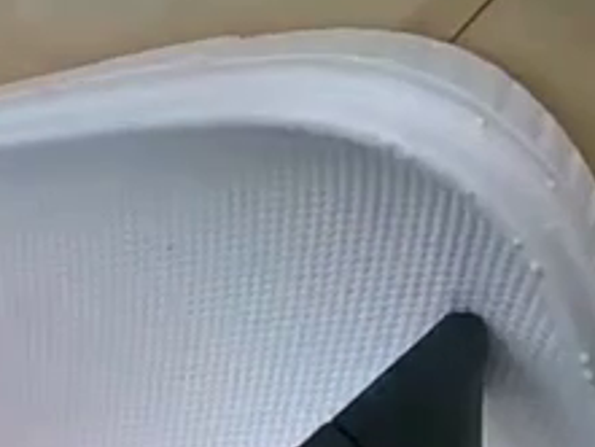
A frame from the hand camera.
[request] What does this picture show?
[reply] It shows a close-up of a whitish object with a rounded rim and a textured inside, with a dark gripper finger in front of it on a tan surface.
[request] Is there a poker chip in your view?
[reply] No, there is no poker chip in view.
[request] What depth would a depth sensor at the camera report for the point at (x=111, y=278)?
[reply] Approx. 13.5 centimetres
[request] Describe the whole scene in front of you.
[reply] A pale, whitish object with a smooth, raised, curved rim and a finely ridged inner surface fills most of the view. A black gripper finger reaches in from the bottom, over the textured area. Behind the object is a plain tan surface with a dark seam line.
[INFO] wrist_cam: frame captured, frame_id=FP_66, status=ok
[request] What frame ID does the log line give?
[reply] FP_66
